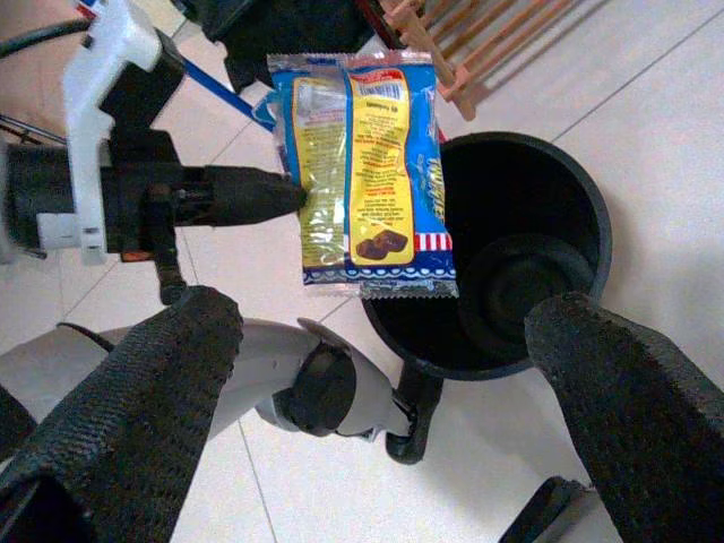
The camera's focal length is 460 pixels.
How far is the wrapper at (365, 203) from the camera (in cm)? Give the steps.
Real size ≈ 14.7 cm
Opposite edges: (350, 54), (375, 297)
Size in pixels = √((375 - 350)² + (297 - 54)²) = 244 px
Depth = focal length × real size / size in pixels = 460 × 14.7 / 244 = 27.7 cm
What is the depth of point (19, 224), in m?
0.193
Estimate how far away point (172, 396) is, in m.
0.072
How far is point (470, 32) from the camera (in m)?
0.748
